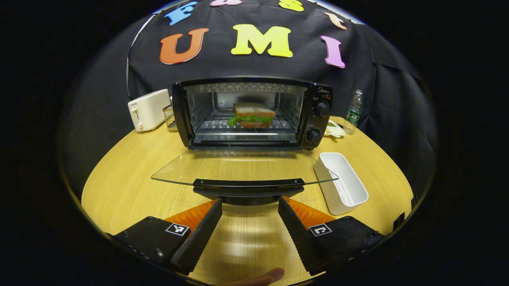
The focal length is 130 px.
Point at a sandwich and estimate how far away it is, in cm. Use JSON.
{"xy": [253, 115], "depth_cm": 31.6}
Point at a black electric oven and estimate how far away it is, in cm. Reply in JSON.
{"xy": [205, 97], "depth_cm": 33.8}
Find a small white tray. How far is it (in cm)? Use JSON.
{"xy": [345, 193], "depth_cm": 19.5}
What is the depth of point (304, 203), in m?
0.190
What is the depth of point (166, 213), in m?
0.151
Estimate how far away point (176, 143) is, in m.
0.336
